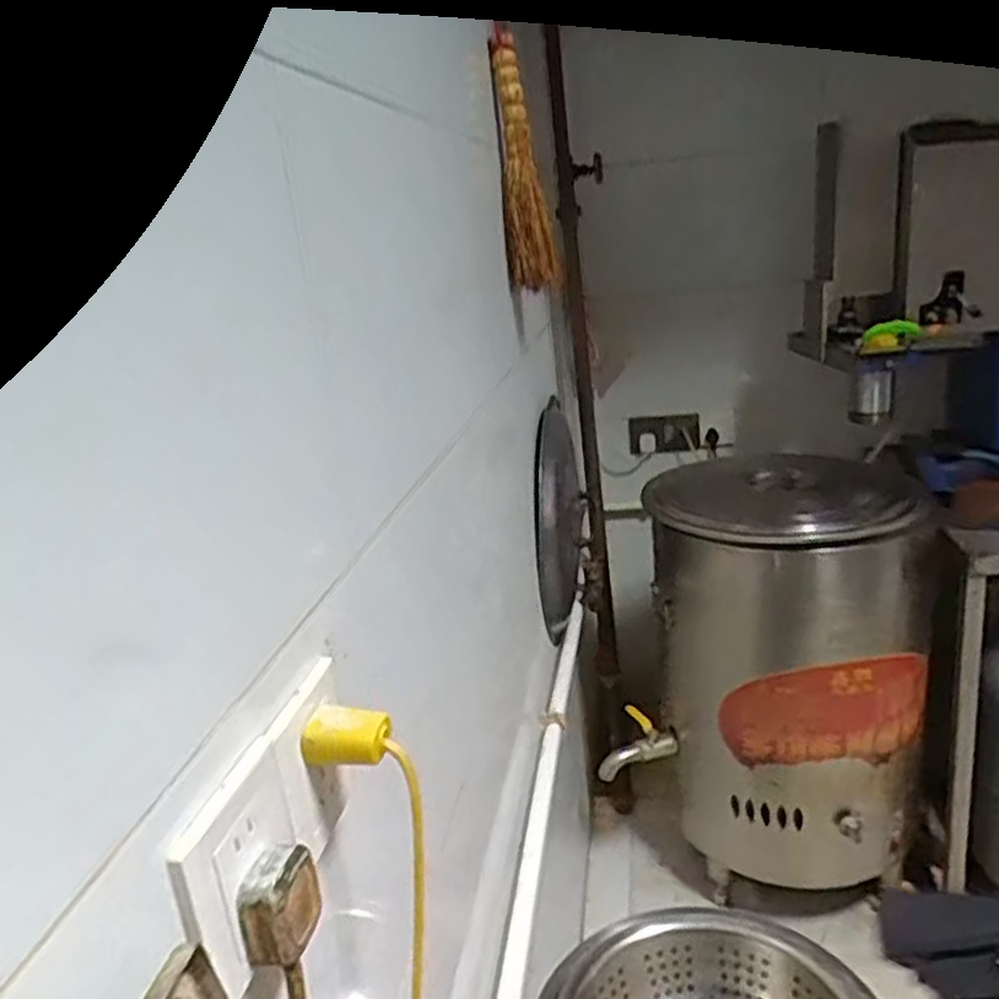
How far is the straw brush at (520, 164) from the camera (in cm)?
121.9
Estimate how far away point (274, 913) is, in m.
0.375
